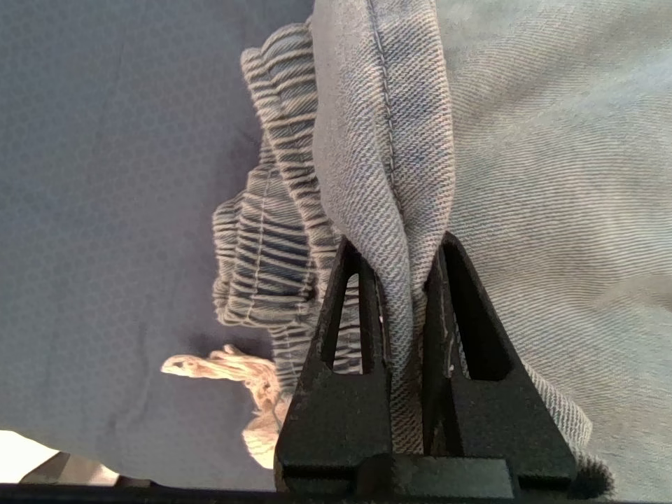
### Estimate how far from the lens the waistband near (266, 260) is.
roughly 20.8 cm

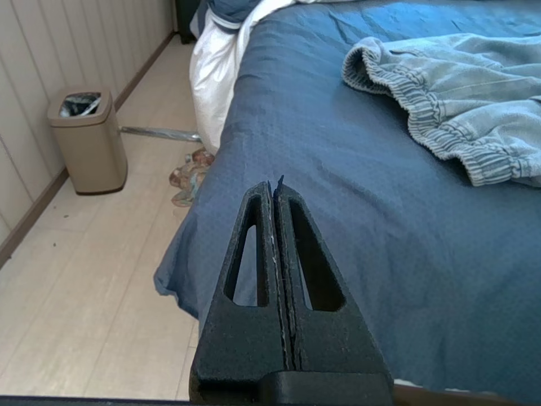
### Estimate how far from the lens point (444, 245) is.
roughly 39.2 cm

